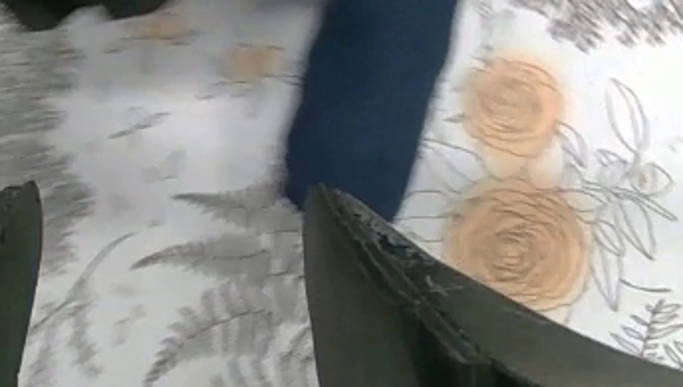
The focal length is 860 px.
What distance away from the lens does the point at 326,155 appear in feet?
0.781

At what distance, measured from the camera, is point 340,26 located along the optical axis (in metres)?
0.236

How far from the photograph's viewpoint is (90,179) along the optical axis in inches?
11.26

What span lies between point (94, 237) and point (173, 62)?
0.066 metres

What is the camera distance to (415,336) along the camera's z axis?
3.42 inches

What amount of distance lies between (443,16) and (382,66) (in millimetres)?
24

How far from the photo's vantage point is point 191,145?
0.279 metres

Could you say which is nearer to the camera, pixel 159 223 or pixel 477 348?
pixel 477 348

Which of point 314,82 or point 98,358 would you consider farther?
point 98,358

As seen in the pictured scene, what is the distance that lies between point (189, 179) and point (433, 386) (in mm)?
210

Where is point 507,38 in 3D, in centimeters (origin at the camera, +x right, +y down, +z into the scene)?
(4.7, -4.6, 26.1)

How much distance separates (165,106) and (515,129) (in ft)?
0.360

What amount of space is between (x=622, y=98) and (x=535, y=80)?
2.3 cm

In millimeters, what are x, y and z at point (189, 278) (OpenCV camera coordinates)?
(-51, 28, 283)

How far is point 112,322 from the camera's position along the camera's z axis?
288 millimetres

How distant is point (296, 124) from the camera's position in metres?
0.244

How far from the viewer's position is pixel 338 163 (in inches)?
9.35

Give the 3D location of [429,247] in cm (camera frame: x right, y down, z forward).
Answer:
(2.5, 1.5, 26.9)

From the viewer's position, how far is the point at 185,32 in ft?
0.908

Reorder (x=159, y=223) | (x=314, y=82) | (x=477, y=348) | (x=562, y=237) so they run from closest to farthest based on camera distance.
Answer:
(x=477, y=348)
(x=314, y=82)
(x=562, y=237)
(x=159, y=223)

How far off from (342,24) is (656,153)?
0.094 metres

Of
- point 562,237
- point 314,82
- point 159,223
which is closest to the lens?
point 314,82
